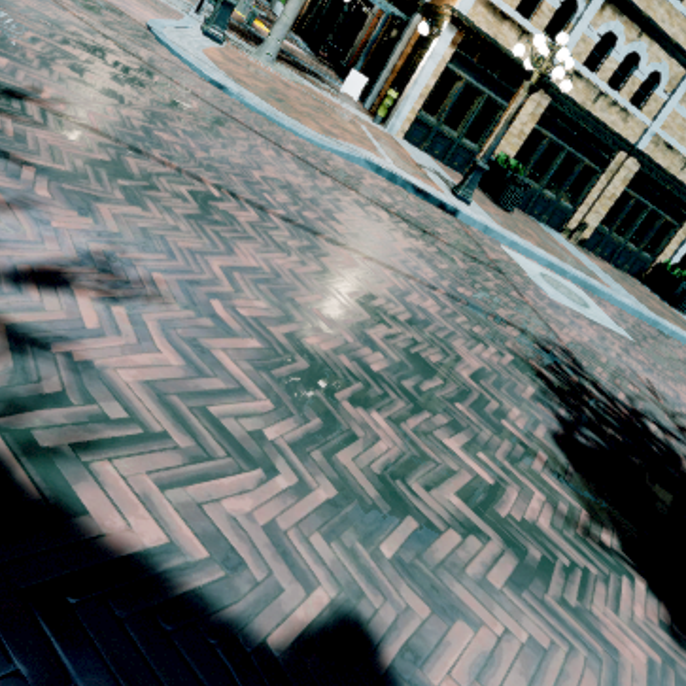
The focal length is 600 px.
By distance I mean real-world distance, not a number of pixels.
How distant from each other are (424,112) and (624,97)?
19.5ft

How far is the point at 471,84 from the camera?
15.2 metres

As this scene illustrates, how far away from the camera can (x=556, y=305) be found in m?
8.84

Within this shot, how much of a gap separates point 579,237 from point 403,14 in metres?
8.68

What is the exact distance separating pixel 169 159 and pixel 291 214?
1.14 m

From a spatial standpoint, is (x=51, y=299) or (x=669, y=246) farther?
(x=669, y=246)

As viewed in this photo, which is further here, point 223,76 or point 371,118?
point 371,118

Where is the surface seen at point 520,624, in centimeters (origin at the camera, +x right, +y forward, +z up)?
(77, 262, -120)

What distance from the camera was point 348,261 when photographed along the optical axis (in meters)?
5.43

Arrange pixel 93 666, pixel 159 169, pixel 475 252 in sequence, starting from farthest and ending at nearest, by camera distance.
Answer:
pixel 475 252, pixel 159 169, pixel 93 666

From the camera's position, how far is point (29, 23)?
6.54 metres

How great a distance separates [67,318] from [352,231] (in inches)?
151

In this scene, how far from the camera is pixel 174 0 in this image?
1513 centimetres

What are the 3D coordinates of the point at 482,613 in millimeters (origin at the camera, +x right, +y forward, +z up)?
(595, 2564, -1113)

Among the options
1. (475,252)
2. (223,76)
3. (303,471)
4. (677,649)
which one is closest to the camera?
(303,471)

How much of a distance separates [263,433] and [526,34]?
15307 mm

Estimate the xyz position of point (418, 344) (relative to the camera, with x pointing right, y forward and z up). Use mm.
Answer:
(601, 4645, -4)

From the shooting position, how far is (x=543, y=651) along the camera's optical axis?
8.38ft

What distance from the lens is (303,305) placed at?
165 inches

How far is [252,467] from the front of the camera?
263 cm

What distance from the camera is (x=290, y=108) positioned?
1056 cm

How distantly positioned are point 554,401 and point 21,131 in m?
4.49

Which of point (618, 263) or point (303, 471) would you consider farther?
point (618, 263)
